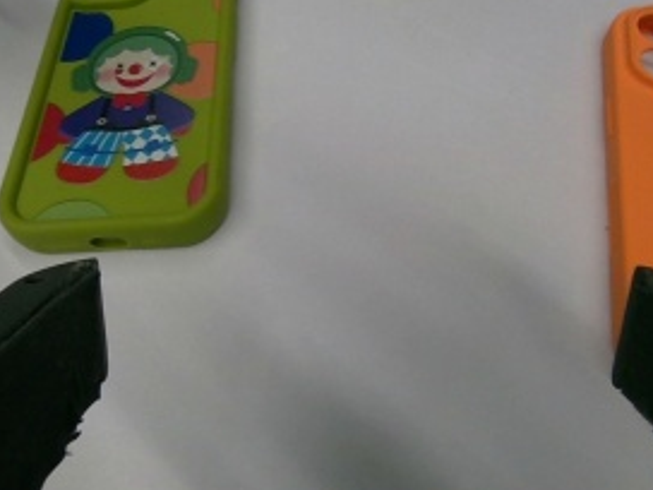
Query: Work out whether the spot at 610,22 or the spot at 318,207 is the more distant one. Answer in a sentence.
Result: In this photo, of the spot at 610,22 and the spot at 318,207, the more distant one is the spot at 610,22.
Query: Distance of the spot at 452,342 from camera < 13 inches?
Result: yes
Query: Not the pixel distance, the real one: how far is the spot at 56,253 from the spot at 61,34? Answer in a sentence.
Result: Between the spot at 56,253 and the spot at 61,34, the distance is 3.9 inches.
